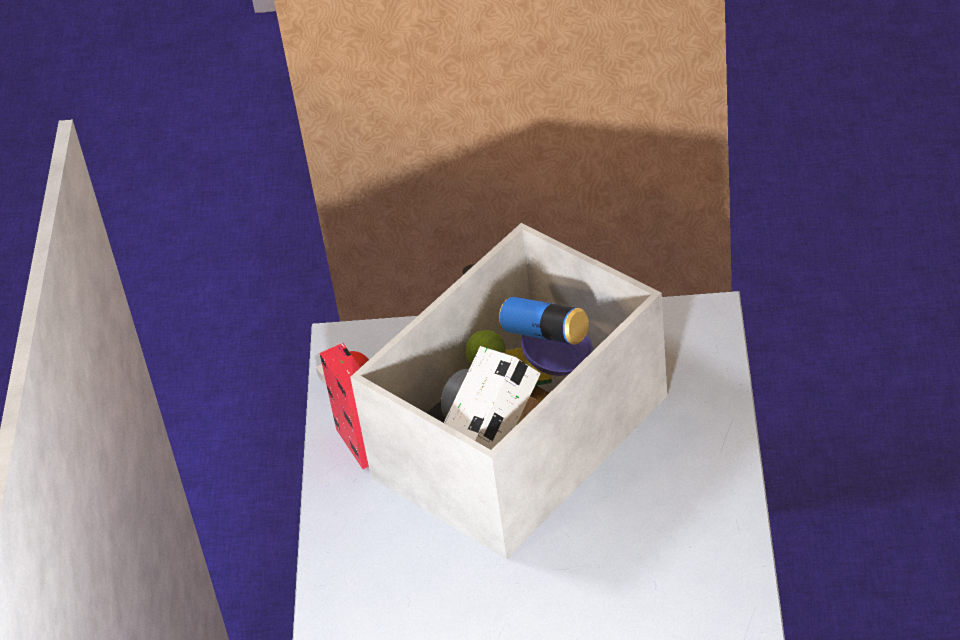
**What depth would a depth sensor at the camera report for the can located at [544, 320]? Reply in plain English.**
The distance between the lens and the can located at [544, 320] is 319 cm.

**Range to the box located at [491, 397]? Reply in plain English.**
Looking through the camera, the box located at [491, 397] is about 304 cm away.

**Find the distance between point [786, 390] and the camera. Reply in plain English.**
The distance between the lens and point [786, 390] is 456 cm.

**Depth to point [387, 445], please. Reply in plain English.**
Point [387, 445] sits 316 cm from the camera.

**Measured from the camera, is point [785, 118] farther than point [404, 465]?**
yes

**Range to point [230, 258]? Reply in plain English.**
In this image, the depth of point [230, 258] is roughly 500 cm.

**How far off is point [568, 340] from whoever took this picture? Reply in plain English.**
Point [568, 340] has a depth from the camera of 318 cm.

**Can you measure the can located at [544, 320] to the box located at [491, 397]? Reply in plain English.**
Straight-line distance, the can located at [544, 320] to the box located at [491, 397]: 20 cm.

